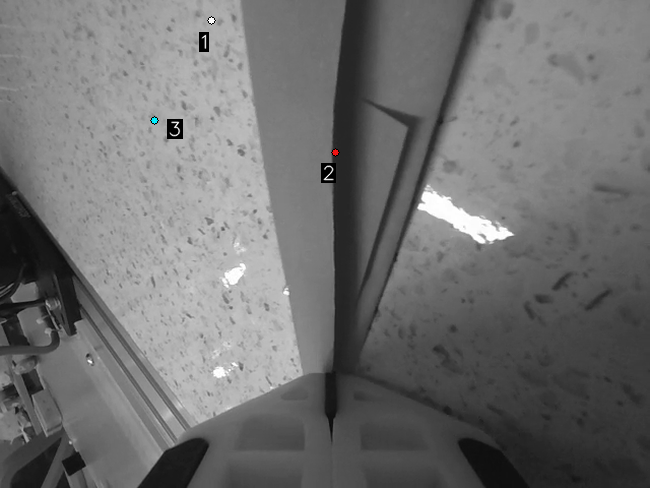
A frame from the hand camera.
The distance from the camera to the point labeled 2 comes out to 72 millimetres.
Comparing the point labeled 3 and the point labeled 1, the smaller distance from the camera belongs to the point labeled 1.
